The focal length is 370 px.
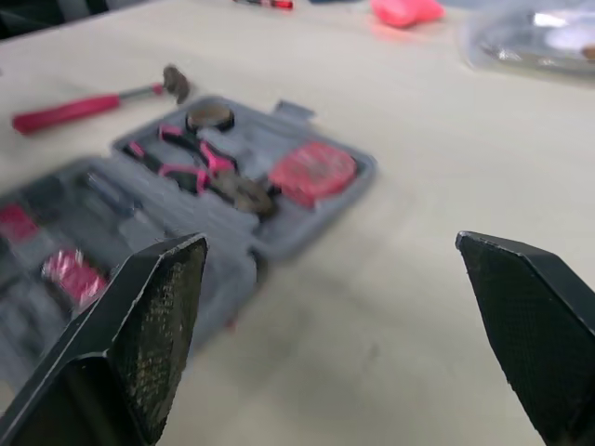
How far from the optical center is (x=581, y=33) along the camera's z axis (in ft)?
1.23

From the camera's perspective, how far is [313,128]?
32.9cm

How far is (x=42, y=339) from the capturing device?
0.607 feet

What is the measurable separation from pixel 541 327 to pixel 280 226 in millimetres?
178

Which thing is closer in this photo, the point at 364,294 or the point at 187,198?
the point at 364,294

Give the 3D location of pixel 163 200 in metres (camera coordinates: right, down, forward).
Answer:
(-0.092, -0.015, 0.248)

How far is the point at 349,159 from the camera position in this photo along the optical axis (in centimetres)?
26.1

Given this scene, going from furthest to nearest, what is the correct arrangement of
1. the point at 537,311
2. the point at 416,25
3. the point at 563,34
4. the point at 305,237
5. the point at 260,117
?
the point at 416,25 > the point at 563,34 > the point at 260,117 > the point at 305,237 > the point at 537,311

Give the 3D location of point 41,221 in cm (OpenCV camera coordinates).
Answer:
(-17.9, 0.0, 25.1)

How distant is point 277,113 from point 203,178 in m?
0.10

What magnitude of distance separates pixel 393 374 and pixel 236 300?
87mm

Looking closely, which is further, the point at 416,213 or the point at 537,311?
the point at 416,213

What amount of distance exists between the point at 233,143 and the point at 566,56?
1.165 ft

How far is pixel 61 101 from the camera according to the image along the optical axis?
407 millimetres

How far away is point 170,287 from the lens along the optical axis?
7.5 centimetres

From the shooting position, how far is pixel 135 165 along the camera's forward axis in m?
0.28

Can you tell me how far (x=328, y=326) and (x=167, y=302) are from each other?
0.433ft

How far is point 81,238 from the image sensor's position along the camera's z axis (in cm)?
23.8

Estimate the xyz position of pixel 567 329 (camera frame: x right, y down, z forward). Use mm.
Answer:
(47, 18, 60)

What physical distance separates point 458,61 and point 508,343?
1.413ft

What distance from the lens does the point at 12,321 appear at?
19.4 centimetres

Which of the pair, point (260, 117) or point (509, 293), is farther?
point (260, 117)

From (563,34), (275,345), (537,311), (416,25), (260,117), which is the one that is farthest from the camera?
(416,25)
